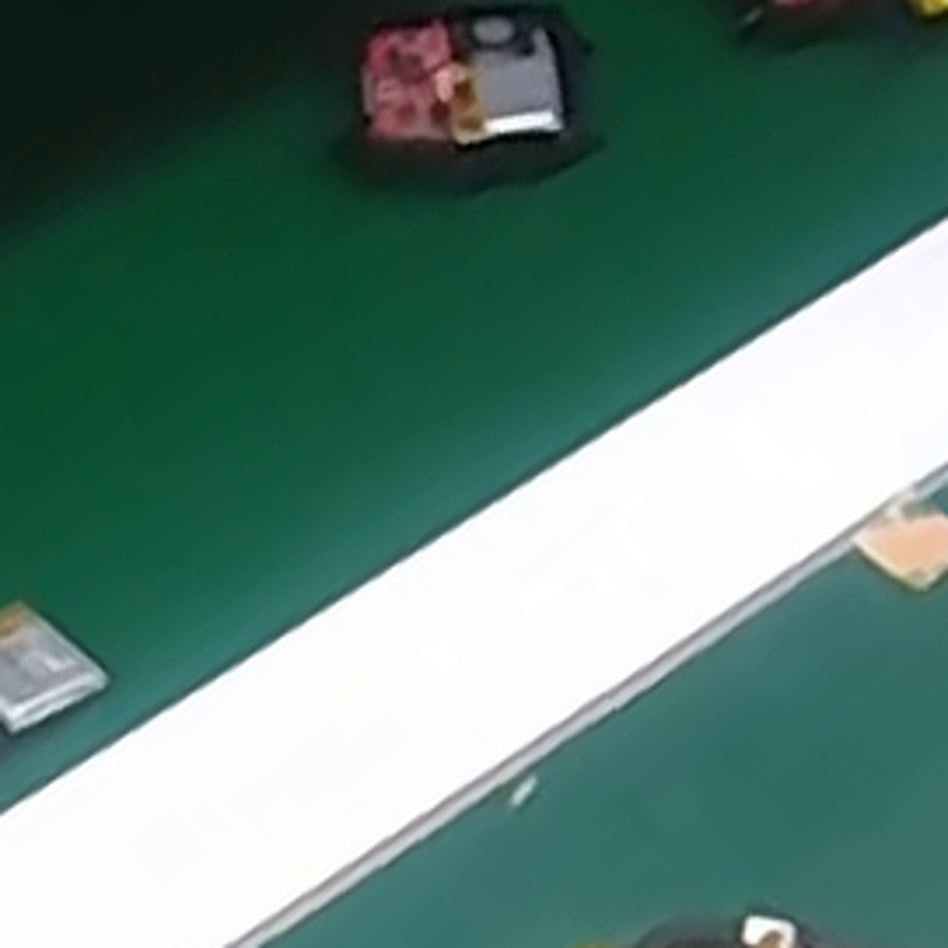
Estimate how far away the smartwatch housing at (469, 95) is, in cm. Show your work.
Opposite edges: (347, 138), (591, 138)
Physical size: about 4.5 cm
Size in the image = 591 - 347 = 244 px
Focal length: about 2290 px
Depth = focal length * physical size / size in the image = 2290 * 4.5 / 244 = 42.2 cm
